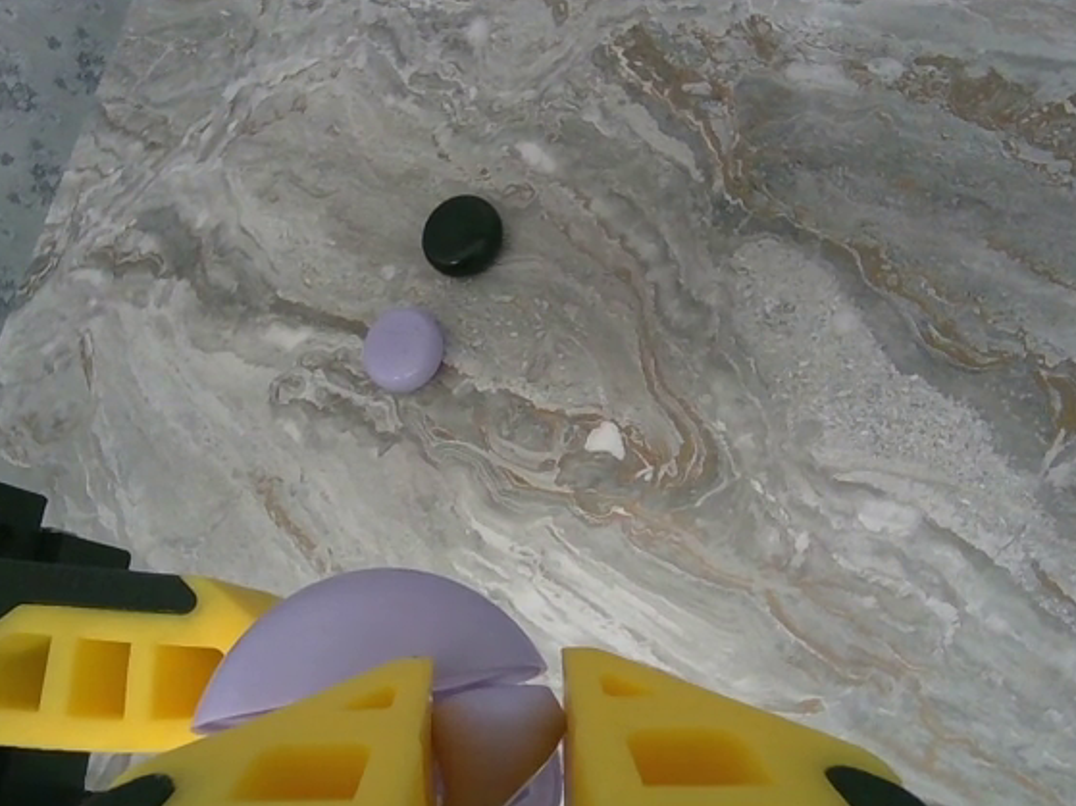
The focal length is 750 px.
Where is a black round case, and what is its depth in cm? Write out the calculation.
Position in the image: (461, 235)
Edge pixels: (434, 266), (493, 206)
Size in the image = √((493 − 434)² + (266 − 206)²) = 84 px
True size ≈ 4.8 cm
Depth = focal length × true size / size in the image = 750 × 4.8 / 84 = 42.9 cm
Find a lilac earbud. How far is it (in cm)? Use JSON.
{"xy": [503, 747], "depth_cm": 8.3}
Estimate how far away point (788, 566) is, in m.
0.340
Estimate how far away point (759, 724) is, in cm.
7.1
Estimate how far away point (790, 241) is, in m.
0.375
